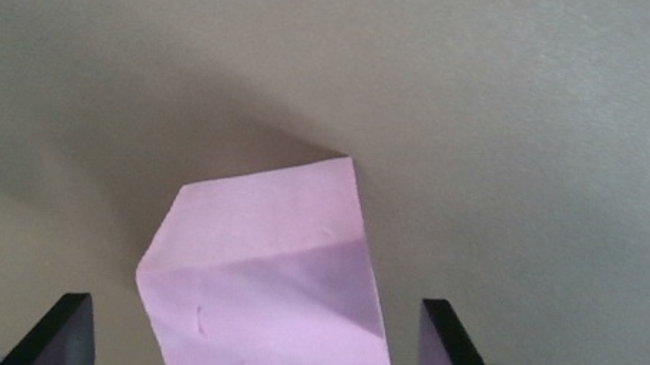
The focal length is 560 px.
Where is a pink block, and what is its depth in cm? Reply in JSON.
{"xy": [254, 275], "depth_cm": 14.2}
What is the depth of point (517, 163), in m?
0.20
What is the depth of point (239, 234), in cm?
15.5
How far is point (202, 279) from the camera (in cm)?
14.2
